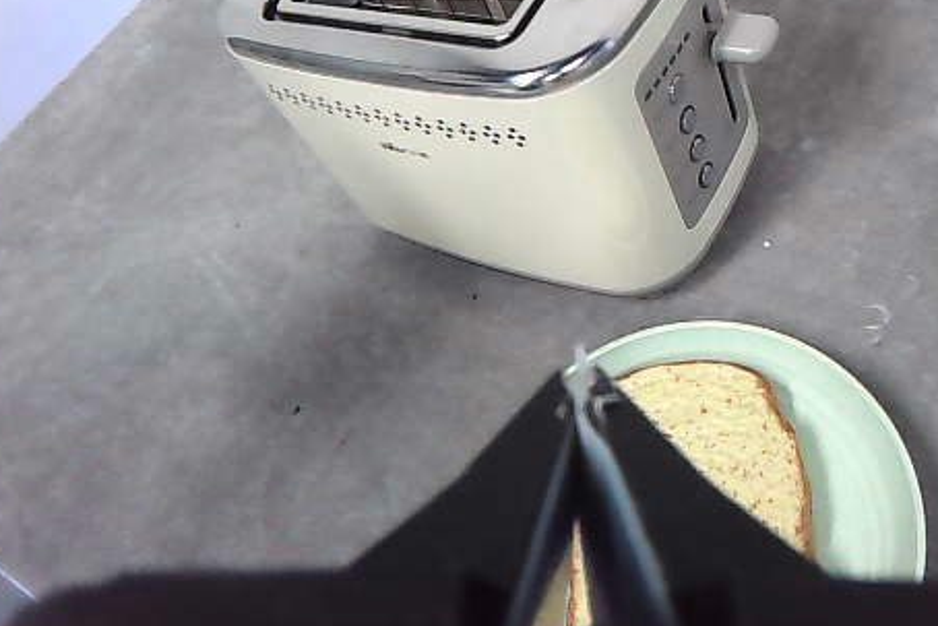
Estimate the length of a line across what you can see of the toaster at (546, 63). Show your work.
Actual span ~ 28.6 cm
Edges: (223, 3), (751, 102)
Apparent span = sqrt((751 - 223)**2 + (102 - 3)**2) = 537 px
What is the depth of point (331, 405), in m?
0.543
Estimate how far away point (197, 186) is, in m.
0.715
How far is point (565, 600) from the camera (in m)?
0.115
